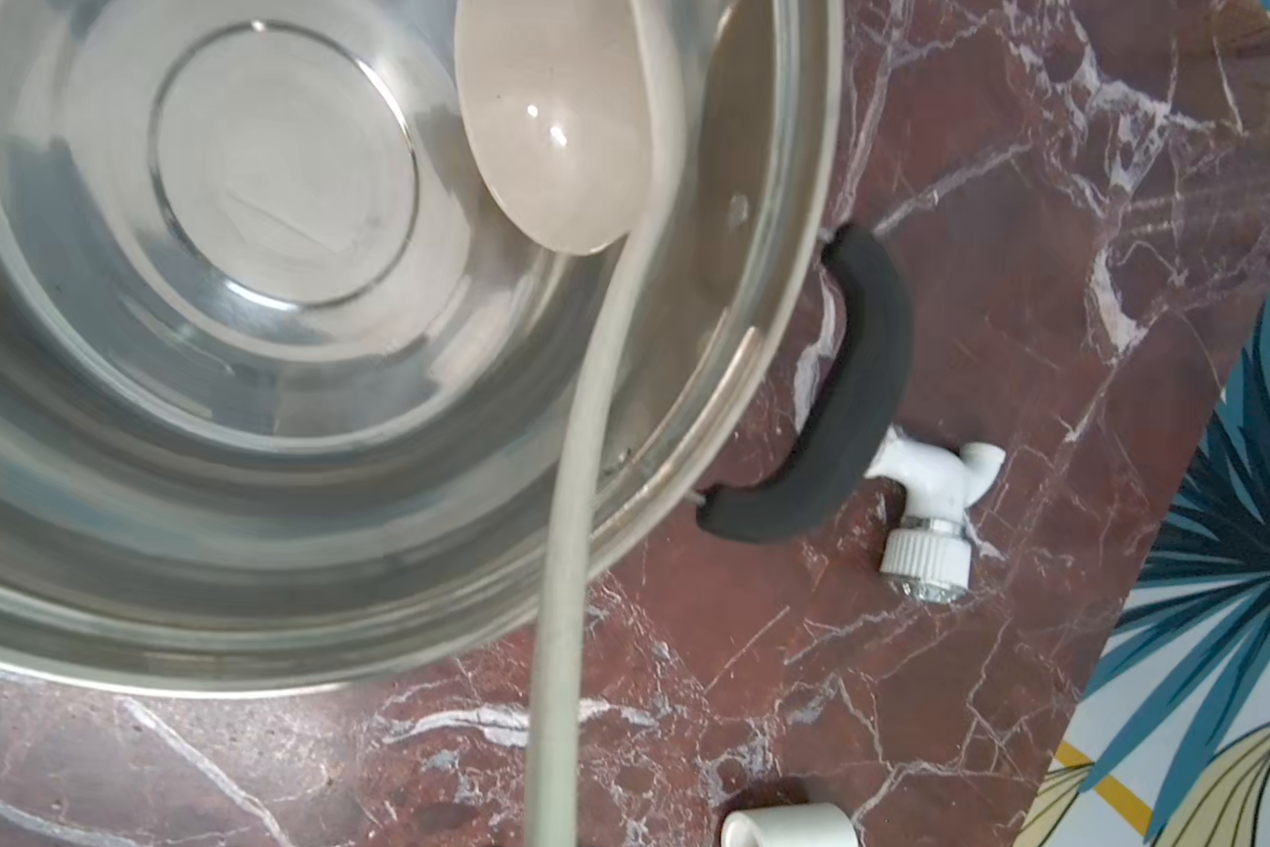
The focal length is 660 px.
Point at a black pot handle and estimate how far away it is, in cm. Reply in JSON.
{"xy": [769, 511], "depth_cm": 17.4}
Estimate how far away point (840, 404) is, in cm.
17.6
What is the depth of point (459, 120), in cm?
24.6
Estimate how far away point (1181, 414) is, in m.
0.42
